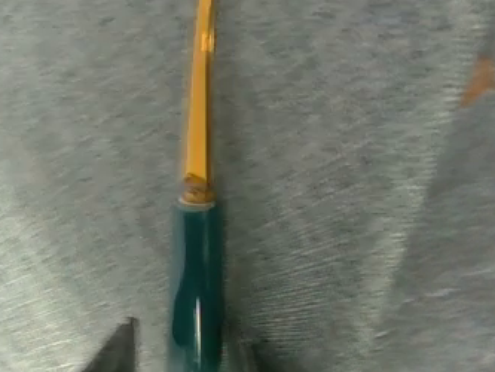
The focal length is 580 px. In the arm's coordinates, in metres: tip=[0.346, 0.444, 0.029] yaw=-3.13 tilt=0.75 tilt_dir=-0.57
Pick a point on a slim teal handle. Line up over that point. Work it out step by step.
Slim teal handle: at (195, 340)
Spot straight below the gripper: (183, 337)
Error right in the picture ~ 0.004 m
Error up in the picture ~ 0.000 m
Picture right, in the arm's axes = (cos(yaw), sin(yaw)) = (cos(-3.13), sin(-3.13)) = (-1.000, -0.012)
Picture up, in the arm's axes = (-sin(yaw), cos(yaw)) = (0.012, -1.000)
Move = error right * picture right + error up * picture up = 0.004 * (-1.000, -0.012) + 0.000 * (0.012, -1.000) = (-0.004, 0.000) m
Goal = tip + move = (0.346, 0.444) + (-0.004, 0.000) = (0.342, 0.444) m
Distance to move = sqrt((-0.004)**2 + 0.000**2) = 0.004 m
Already lined up (within 0.02 m)? 0.004 < 0.02, so yes
